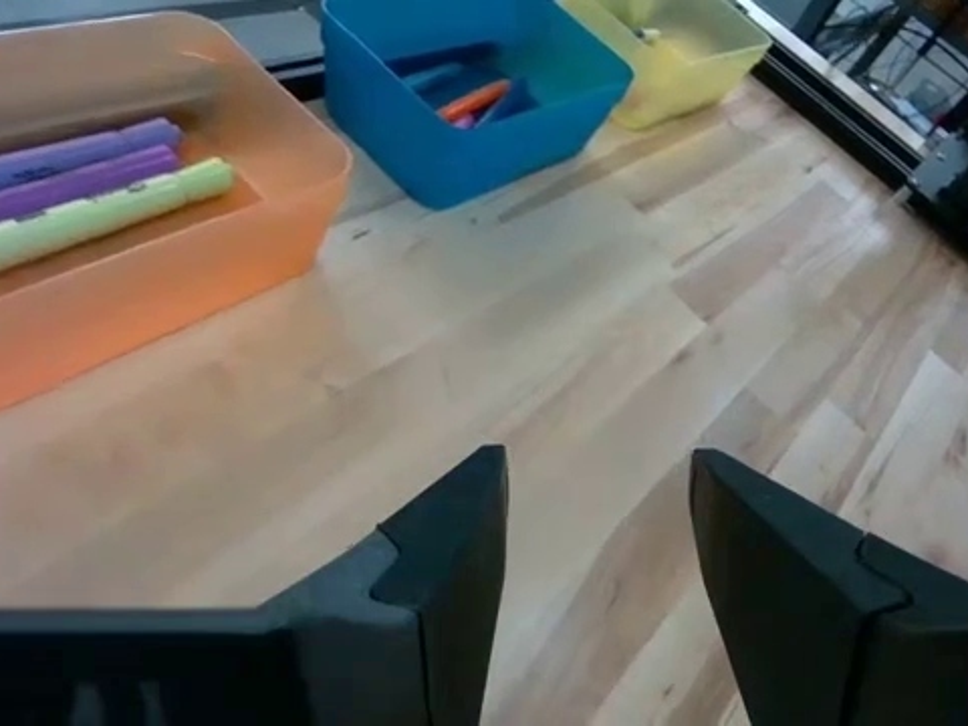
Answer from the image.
Q1. If the gripper moves 10cm forward, will its fingertips overshoot the marker at pixel (11, 243)?
A1. No.

Q2. which way should the gripper go, right or left, to line up with the blue bin at pixel (450, 162)?
A2. Left.

Q3. Which horizontal direction in the frame should the gripper slide to get away from the marker at pixel (11, 243)?
A3. Right.

